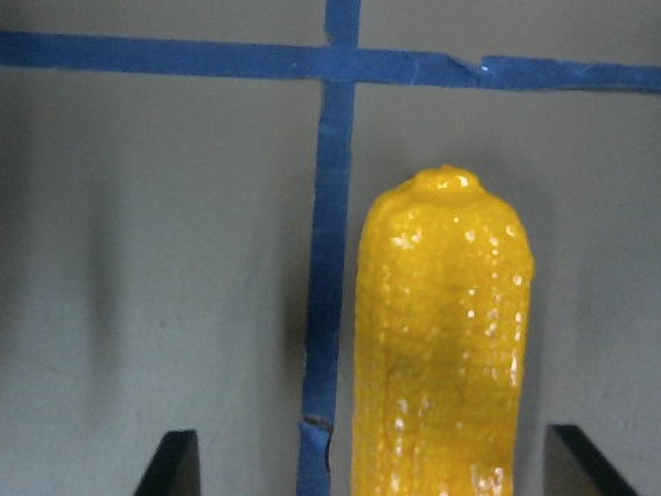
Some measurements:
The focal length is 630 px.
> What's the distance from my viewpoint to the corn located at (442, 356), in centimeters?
15.3 cm or so.
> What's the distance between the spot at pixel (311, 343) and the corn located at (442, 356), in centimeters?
Approximately 4.8 cm.
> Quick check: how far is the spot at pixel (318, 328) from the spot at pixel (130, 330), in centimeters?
I get 5.5 cm.
